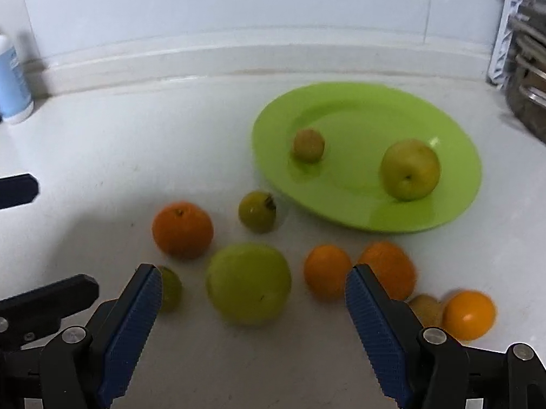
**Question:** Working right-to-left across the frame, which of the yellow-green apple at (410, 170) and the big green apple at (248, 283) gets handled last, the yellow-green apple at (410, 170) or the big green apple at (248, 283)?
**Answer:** the big green apple

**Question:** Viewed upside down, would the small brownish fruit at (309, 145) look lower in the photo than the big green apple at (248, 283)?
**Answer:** yes

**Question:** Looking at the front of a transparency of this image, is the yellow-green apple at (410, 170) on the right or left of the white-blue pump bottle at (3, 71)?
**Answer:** right

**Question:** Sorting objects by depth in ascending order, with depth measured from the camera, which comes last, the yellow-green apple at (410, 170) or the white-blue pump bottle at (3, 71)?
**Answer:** the white-blue pump bottle

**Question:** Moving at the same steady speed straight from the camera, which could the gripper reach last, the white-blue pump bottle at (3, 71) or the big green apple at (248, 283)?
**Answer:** the white-blue pump bottle

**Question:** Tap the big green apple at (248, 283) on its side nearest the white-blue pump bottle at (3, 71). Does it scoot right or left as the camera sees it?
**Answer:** right

